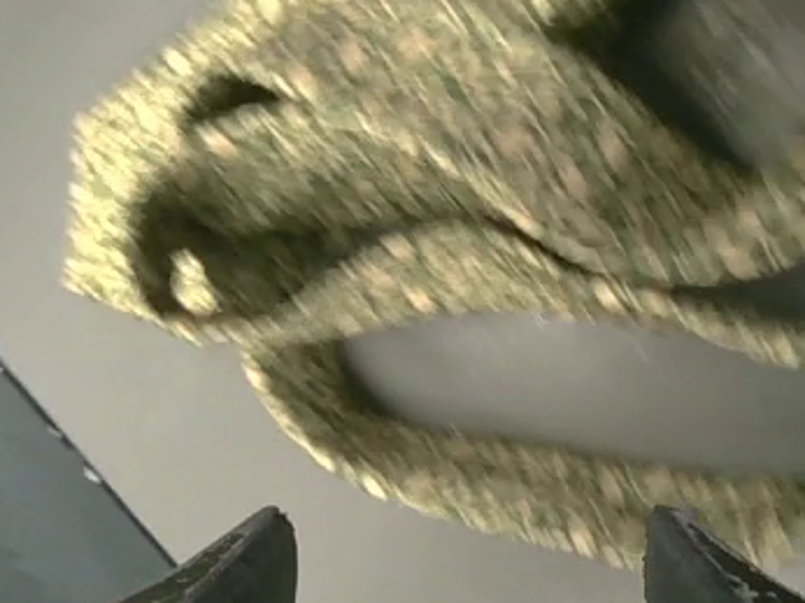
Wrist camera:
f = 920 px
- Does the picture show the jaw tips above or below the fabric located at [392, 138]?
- Below.
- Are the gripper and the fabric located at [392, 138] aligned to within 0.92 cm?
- No.
